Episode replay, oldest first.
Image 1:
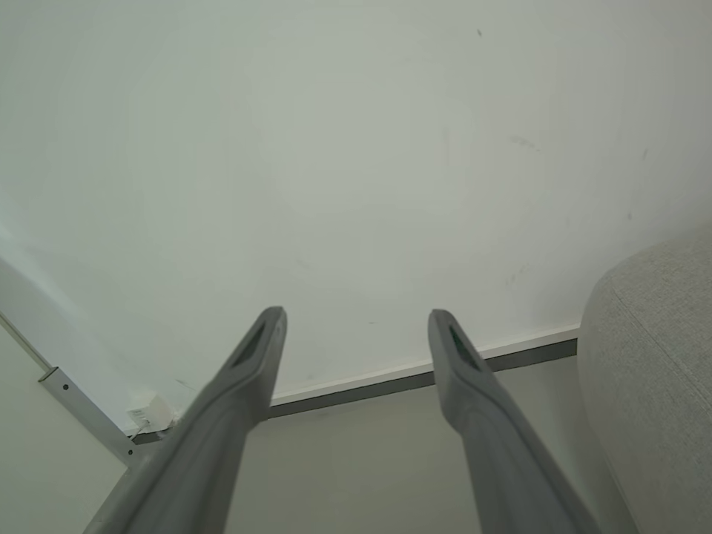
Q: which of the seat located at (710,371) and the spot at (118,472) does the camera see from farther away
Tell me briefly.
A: I'd go with the spot at (118,472).
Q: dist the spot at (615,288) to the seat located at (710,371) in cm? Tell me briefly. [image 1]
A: They're about 13.2 centimeters apart.
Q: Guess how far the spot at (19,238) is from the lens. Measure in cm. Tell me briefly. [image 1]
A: Roughly 74.5 centimeters from the viewpoint.
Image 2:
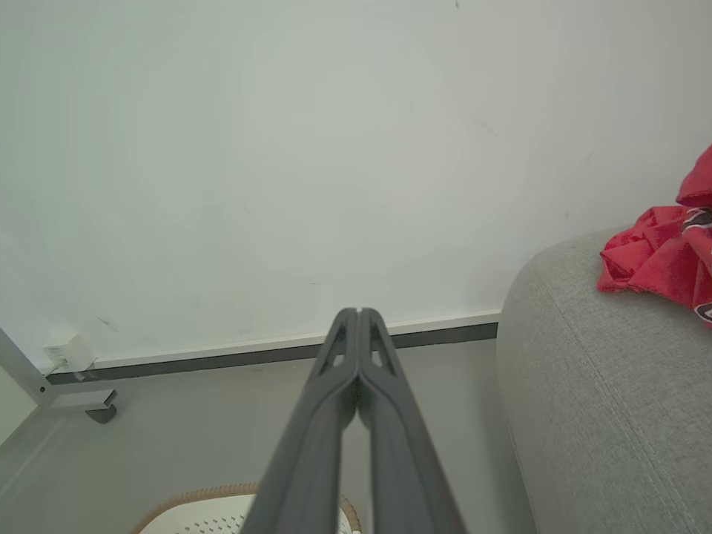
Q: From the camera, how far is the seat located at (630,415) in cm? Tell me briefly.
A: Estimated at 22.1 centimeters.
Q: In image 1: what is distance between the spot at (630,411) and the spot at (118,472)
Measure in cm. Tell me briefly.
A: Straight line: 97.5 centimeters.
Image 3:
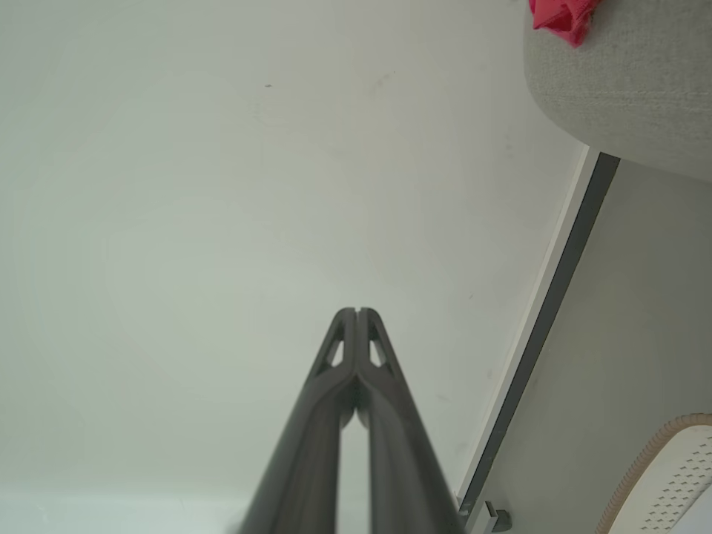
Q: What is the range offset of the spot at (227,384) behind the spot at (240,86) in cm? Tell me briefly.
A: About 11.7 centimeters.
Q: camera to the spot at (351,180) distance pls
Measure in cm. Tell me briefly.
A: The spot at (351,180) sits about 41.4 centimeters away.
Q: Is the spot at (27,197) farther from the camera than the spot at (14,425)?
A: No.
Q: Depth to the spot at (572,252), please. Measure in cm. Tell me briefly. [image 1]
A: About 59.4 centimeters from the camera.
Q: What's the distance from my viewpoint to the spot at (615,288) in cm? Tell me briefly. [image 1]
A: I'd say 35.4 centimeters.
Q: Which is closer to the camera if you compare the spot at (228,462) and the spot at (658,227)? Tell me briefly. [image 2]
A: Looks like the spot at (658,227).
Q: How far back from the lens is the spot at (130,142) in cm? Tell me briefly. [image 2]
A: 60.8 centimeters from the camera.
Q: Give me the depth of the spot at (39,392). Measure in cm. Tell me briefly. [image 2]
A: Somewhere near 76.4 centimeters.
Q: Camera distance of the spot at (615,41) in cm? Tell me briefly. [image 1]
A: Somewhere near 45.1 centimeters.
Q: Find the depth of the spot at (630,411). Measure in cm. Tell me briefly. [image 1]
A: Looks like 29.8 centimeters.
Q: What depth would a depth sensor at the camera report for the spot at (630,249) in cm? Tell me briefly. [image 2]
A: About 28.9 centimeters from the camera.
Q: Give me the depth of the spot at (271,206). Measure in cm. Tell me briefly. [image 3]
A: Its depth is about 41.2 centimeters.
